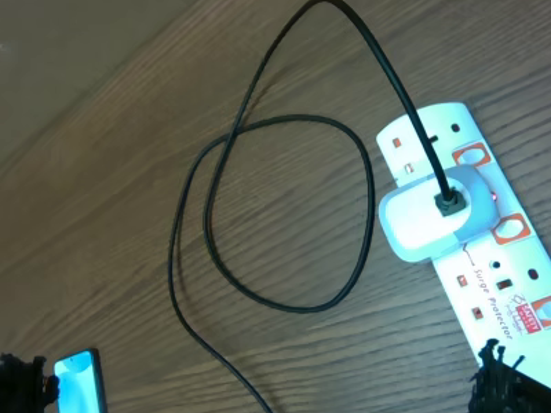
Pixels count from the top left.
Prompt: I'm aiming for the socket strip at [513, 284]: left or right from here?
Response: It's right for the socket strip at [513, 284].

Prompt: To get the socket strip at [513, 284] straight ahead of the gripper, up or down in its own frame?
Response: The gripper should go down.

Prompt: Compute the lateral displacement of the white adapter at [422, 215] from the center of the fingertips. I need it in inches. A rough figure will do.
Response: 4 inches to the right.

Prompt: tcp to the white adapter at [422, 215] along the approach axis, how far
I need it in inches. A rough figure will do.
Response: Estimated 7 inches.

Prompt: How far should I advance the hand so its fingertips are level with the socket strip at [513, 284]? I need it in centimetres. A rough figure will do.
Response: 17 centimetres or so.

